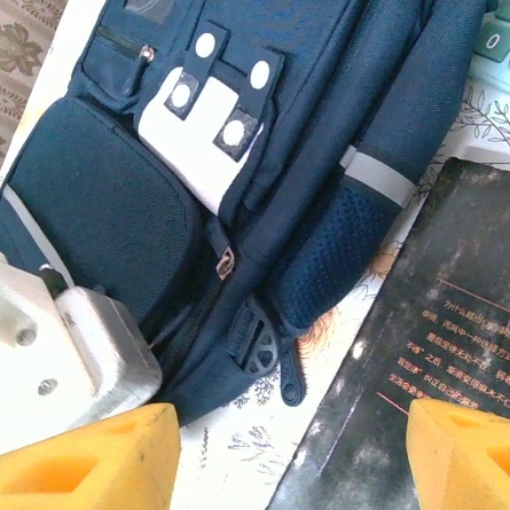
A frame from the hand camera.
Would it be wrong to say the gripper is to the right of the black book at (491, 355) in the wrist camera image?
yes
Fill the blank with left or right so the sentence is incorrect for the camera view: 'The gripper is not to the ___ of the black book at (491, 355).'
left
